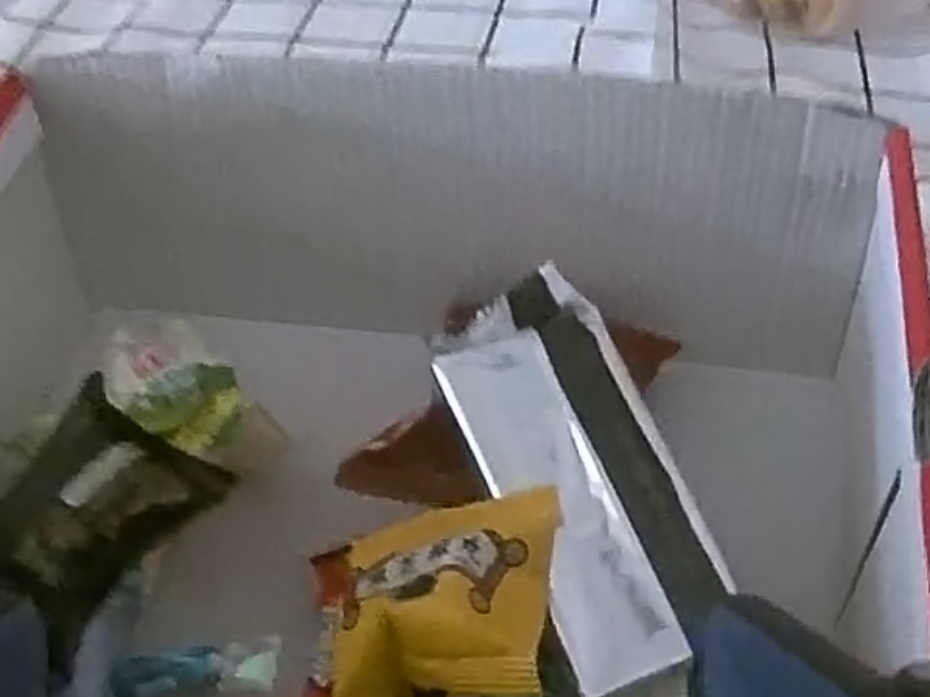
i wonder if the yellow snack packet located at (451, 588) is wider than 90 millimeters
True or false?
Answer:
False.
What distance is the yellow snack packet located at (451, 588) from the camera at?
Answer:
24.7 centimeters.
